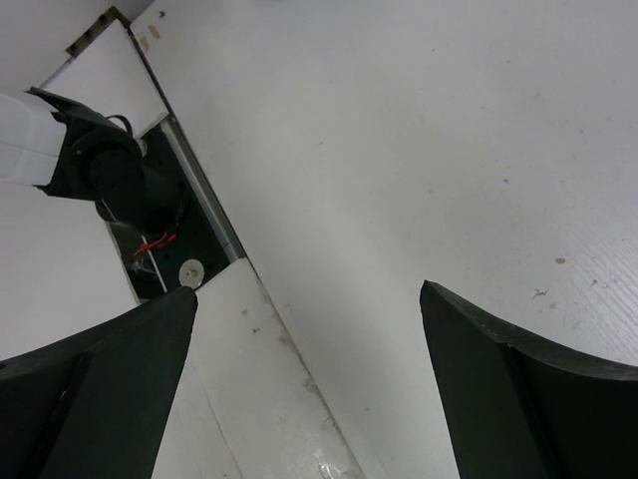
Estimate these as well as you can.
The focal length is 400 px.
[request] Find the distance between the point at (451, 76) and the camera. A rough figure will do.
[reply] The range from the camera to the point at (451, 76) is 33 cm.
[request] Now find how far the point at (416, 450) is from the point at (569, 204). A rough figure will do.
[reply] Measured point to point, the point at (569, 204) and the point at (416, 450) are 21 cm apart.
[request] Distance of the point at (354, 94) from the lens? A rough figure will do.
[reply] In camera coordinates, the point at (354, 94) has a depth of 37 cm.
[request] Tell me the distance from the camera to the point at (247, 117). A rough figure will do.
[reply] The point at (247, 117) is at a depth of 41 cm.
